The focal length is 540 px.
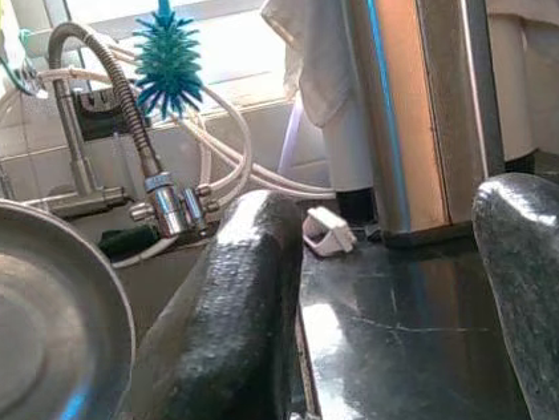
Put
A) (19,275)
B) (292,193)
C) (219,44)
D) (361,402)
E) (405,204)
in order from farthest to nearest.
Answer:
(219,44) > (292,193) > (405,204) > (19,275) > (361,402)

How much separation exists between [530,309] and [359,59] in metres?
0.365

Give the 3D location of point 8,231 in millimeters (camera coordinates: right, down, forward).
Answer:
(-171, 14, 348)

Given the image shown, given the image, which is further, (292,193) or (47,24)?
(47,24)

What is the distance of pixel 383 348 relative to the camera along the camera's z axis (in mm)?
272

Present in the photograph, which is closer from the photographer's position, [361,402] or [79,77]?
[361,402]

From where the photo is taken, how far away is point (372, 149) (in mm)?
422

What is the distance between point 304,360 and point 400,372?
59 mm

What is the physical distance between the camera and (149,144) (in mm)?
451

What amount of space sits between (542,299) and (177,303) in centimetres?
4.7

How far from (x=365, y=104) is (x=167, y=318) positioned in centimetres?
37.2

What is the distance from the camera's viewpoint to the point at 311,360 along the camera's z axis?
28.1 cm

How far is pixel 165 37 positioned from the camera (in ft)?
1.521

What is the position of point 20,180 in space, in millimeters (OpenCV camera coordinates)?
(-301, -35, 642)

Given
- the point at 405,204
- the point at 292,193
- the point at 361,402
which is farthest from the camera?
the point at 292,193

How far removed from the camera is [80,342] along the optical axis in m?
0.340

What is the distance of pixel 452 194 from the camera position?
400 mm

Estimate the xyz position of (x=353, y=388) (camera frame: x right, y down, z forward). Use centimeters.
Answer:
(3.4, 8.3, 24.3)

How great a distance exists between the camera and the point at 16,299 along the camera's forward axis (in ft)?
1.118

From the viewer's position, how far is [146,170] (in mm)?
450

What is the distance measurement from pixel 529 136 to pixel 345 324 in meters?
0.314

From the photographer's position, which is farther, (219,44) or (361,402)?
(219,44)

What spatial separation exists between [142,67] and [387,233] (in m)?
0.252
